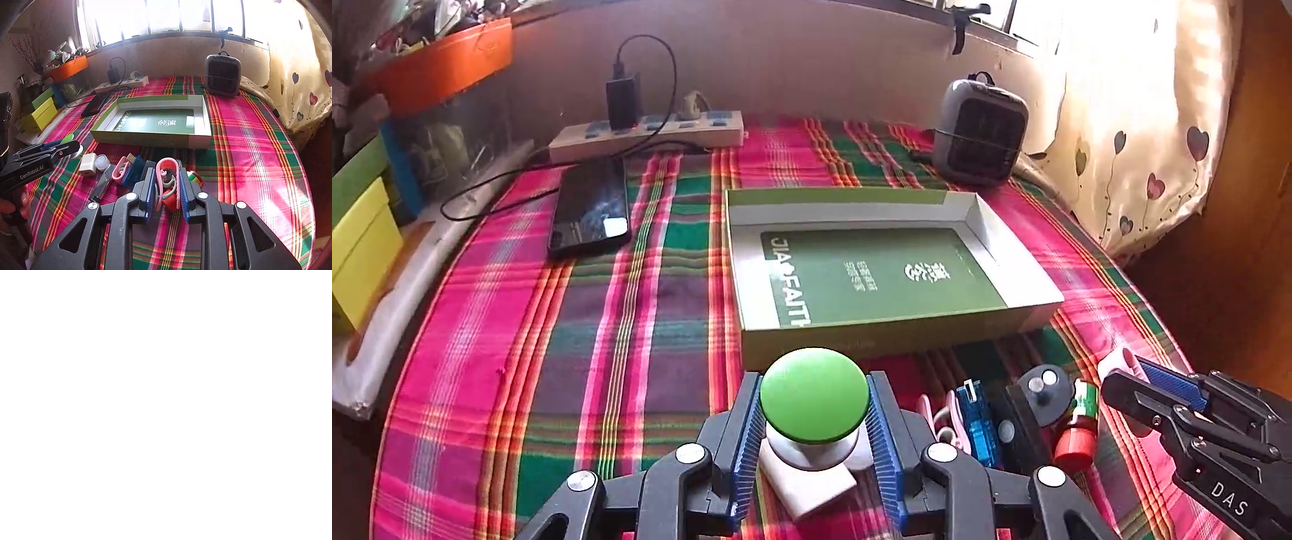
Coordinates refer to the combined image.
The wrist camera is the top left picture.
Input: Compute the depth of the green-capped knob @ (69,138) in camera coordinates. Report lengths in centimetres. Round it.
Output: 16 centimetres
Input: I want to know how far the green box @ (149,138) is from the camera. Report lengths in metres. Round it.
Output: 0.23 metres
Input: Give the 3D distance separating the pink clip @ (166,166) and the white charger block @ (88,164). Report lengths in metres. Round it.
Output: 0.16 metres
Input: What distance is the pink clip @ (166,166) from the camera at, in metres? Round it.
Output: 0.13 metres
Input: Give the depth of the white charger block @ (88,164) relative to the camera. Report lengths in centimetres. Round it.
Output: 20 centimetres
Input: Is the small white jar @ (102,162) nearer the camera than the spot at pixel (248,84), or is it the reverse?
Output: The small white jar @ (102,162)
